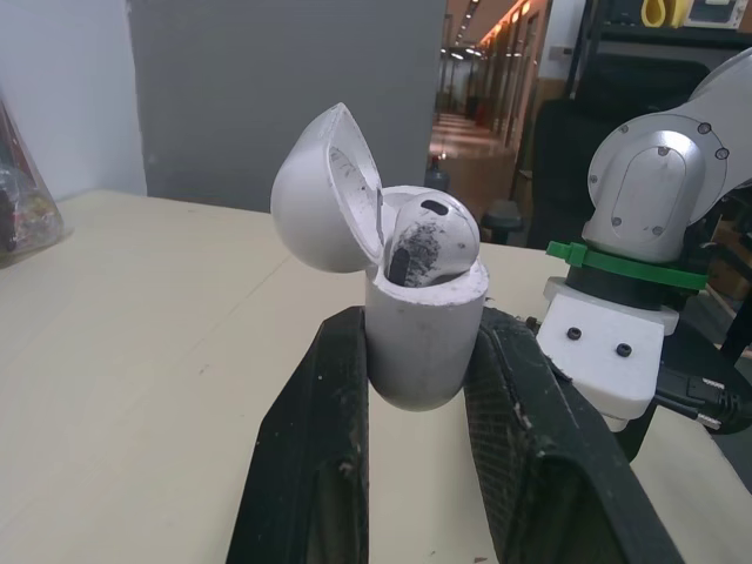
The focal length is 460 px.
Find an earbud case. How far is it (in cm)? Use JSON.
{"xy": [333, 212], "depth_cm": 6.8}
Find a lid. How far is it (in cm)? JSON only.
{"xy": [327, 185], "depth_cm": 6.7}
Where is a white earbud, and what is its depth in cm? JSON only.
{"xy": [437, 237], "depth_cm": 7.2}
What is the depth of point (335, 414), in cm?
6.3
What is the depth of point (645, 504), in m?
0.056
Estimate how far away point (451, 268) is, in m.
0.073
